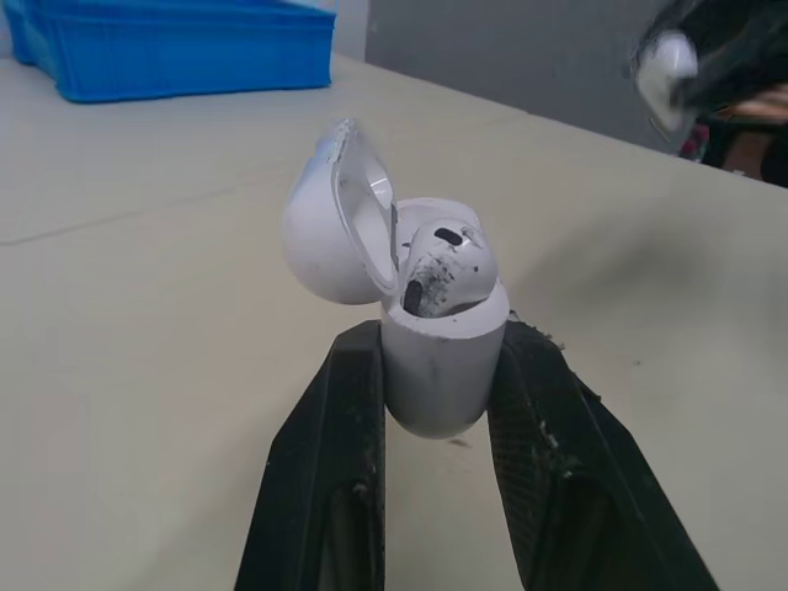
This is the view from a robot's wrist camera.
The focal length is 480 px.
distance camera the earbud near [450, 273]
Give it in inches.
Approx. 2.8 inches
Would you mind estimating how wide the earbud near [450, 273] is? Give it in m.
Approx. 0.014 meters
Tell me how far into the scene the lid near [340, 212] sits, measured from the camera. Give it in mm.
Approx. 67 millimeters
